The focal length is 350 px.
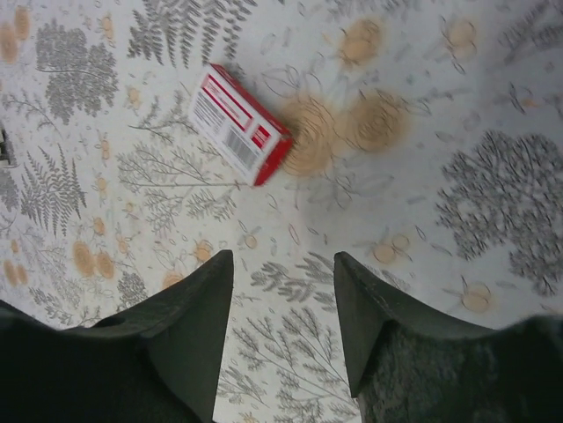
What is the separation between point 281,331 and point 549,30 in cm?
20.7

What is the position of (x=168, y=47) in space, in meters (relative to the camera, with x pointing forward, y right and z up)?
(0.236, -0.080, 0.116)

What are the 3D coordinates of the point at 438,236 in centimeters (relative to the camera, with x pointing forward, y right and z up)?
(16.6, 7.4, -1.0)

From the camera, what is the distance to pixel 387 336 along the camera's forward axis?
0.229 ft

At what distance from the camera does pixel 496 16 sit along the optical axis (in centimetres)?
13.7

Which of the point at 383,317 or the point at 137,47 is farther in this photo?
the point at 137,47

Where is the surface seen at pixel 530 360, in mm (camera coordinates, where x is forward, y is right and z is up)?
(34, 25, -15)

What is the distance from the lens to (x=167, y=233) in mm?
276

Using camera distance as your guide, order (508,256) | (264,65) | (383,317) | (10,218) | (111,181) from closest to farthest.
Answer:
(383,317)
(508,256)
(264,65)
(111,181)
(10,218)

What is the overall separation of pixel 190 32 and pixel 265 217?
13.0 centimetres

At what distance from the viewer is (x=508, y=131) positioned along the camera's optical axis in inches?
5.62

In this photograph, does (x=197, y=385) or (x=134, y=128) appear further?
(x=134, y=128)

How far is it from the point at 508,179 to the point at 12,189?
512 mm

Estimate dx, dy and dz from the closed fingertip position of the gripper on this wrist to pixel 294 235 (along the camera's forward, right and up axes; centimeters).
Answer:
(6.1, 0.7, 0.6)

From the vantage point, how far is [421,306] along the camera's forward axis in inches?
3.40

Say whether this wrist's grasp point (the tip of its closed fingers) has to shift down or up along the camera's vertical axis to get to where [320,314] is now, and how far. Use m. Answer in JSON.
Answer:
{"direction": "down", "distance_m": 0.042}

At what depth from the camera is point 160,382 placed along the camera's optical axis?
0.208 feet

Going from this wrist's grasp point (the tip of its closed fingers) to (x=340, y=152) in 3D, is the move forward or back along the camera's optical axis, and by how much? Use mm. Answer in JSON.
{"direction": "forward", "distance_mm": 35}

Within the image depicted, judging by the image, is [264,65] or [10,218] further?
[10,218]

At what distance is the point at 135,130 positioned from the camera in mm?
272

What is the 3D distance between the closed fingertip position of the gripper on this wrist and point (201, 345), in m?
0.064

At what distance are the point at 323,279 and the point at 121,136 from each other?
20.4 centimetres

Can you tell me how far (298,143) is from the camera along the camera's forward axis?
0.645 feet

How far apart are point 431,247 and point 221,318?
10.8 cm

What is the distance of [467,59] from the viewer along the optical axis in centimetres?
14.5

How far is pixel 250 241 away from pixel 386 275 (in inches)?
3.60

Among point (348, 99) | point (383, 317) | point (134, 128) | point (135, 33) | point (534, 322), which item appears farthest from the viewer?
point (134, 128)
